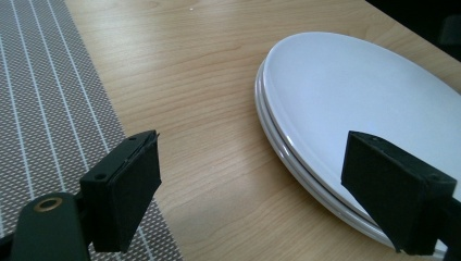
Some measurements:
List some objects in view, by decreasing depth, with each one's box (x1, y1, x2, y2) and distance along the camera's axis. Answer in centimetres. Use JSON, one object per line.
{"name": "white plate", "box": [263, 33, 461, 219], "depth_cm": 20.7}
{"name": "gray striped placemat", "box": [0, 0, 182, 260], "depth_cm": 14.3}
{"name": "white plate", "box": [254, 65, 391, 247], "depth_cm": 13.1}

